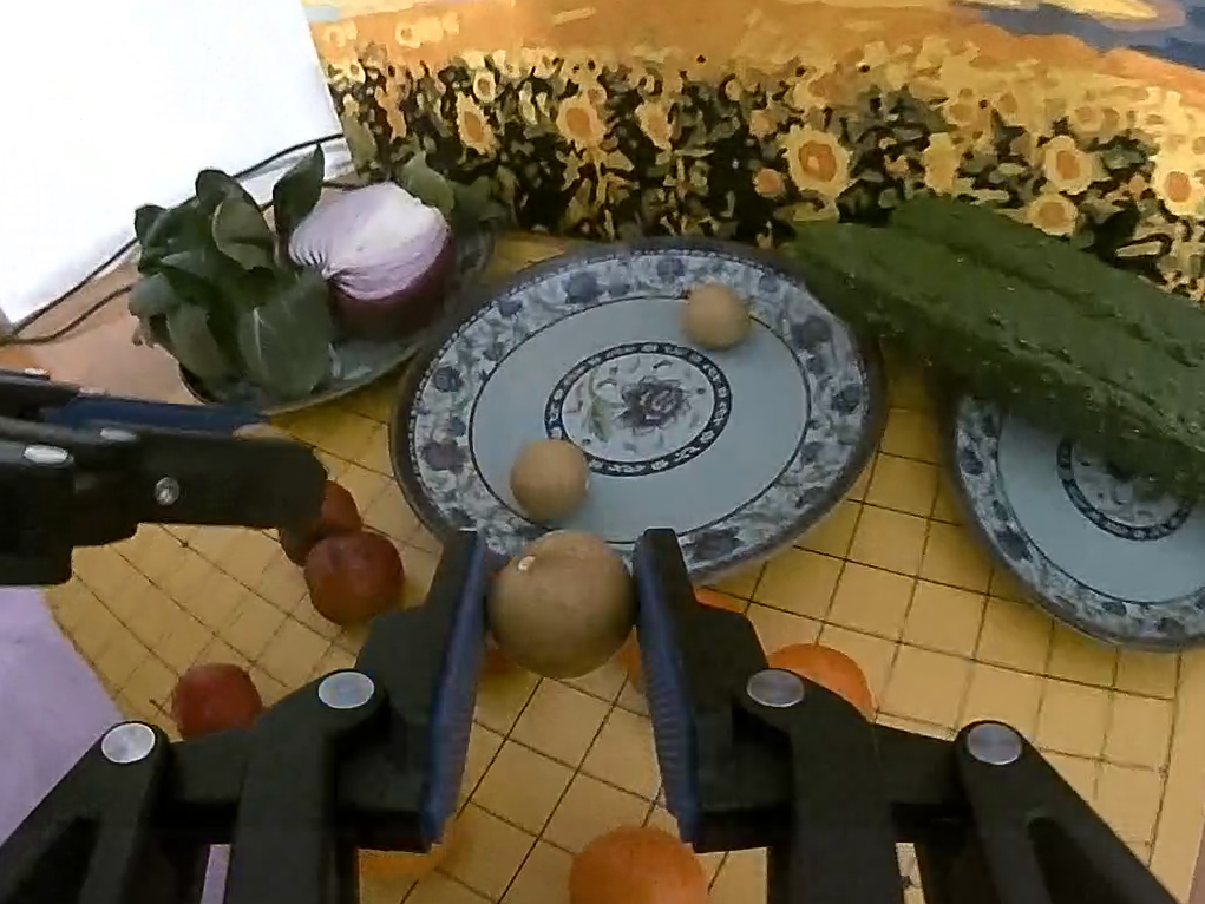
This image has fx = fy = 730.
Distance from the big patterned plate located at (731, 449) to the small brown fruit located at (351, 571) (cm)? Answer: 13 centimeters
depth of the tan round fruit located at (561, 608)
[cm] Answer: 11 centimeters
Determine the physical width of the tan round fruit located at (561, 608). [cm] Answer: 2 centimeters
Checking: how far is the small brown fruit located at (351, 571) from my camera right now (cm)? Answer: 21 centimeters
